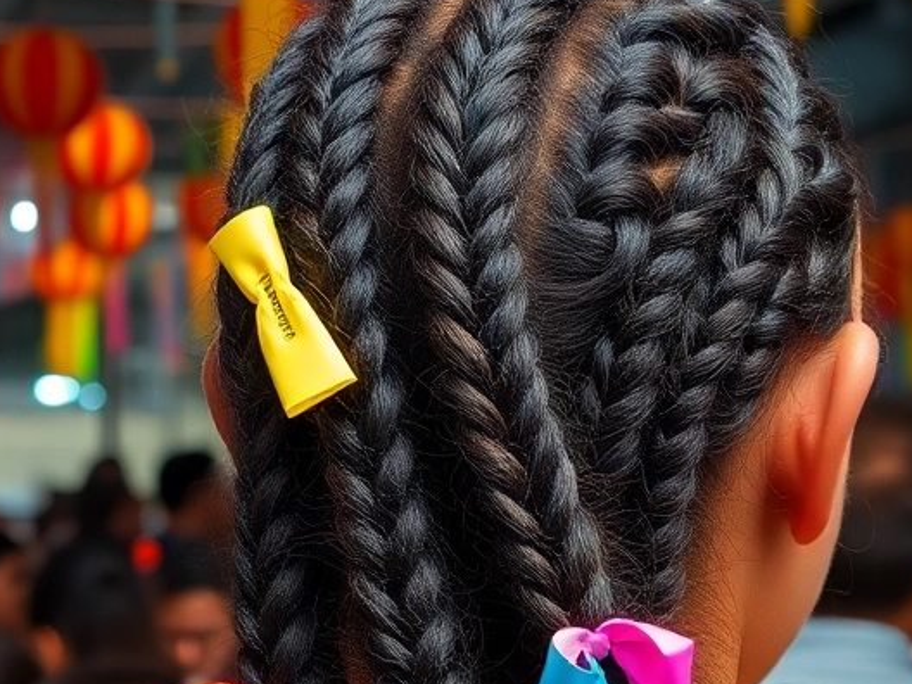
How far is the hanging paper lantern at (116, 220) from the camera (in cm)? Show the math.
Endpoints: (70, 220), (152, 220)
Real size ≈ 27.3 cm
Apparent size = 152 − 70 = 82 px
Focal length ≈ 1930 px
Depth = focal length × real size / apparent size = 1930 × 27.3 / 82 = 642.5 cm
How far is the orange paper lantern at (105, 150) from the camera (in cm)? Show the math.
Endpoints: (59, 146), (152, 145)
Real size ≈ 28.8 cm
Apparent size = √((152 − 59)² + (146 − 145)²) = 93 px
Depth = focal length × real size / apparent size = 1930 × 28.8 / 93 = 597.7 cm
